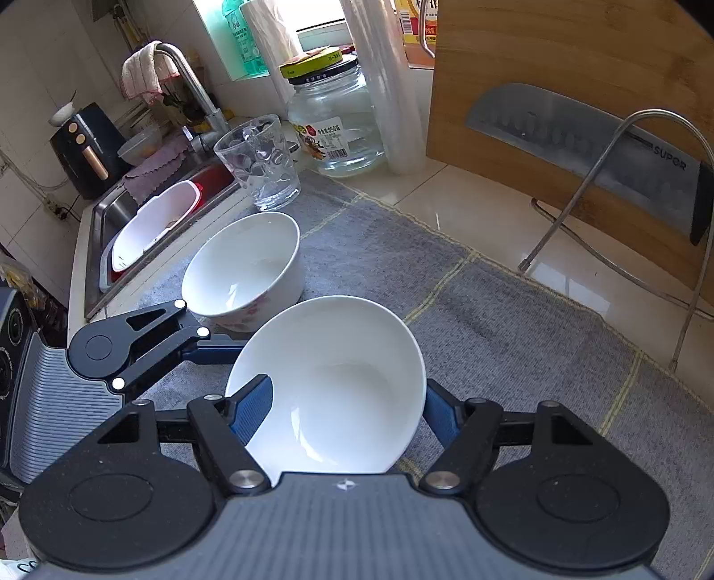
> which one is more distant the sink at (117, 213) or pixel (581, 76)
The sink at (117, 213), by depth.
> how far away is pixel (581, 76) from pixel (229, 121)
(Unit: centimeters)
It comes to 87.4 centimeters.
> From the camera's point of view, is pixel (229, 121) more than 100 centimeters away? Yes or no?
no
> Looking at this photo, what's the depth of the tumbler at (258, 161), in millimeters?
It's 324 millimeters away.
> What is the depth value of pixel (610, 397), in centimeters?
Approximately 15.3 centimeters.
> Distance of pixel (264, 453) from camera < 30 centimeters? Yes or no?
yes
